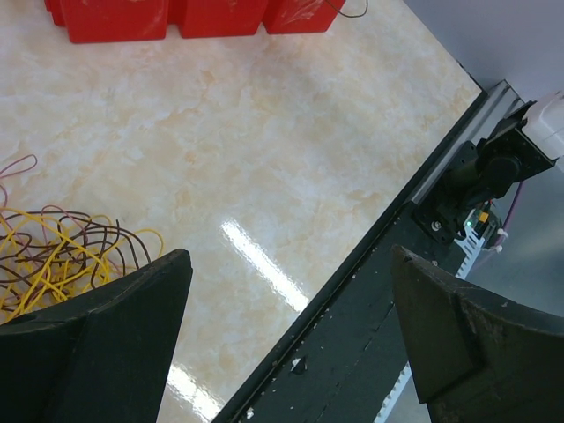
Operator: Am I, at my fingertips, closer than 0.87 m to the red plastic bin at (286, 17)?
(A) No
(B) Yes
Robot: B
